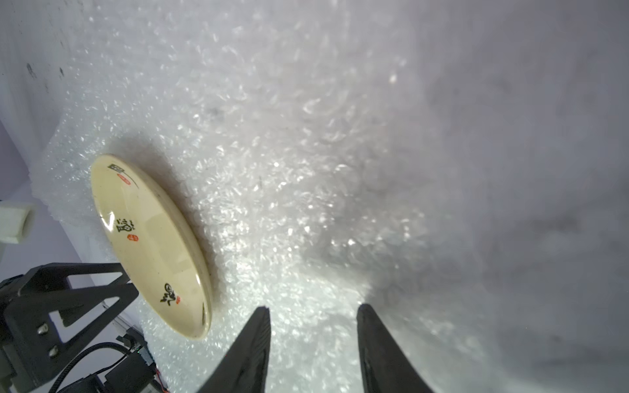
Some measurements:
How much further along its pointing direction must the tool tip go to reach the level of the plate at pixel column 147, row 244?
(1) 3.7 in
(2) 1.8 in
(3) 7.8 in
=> 1
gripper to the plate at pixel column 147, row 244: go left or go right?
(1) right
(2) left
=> 2
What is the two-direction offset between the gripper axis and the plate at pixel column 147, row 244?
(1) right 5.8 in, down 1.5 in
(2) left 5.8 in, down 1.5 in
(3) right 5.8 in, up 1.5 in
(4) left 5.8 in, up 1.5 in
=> 2
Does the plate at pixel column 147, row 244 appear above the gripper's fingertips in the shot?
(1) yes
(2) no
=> 1
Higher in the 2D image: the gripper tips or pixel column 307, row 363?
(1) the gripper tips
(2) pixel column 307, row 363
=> 1
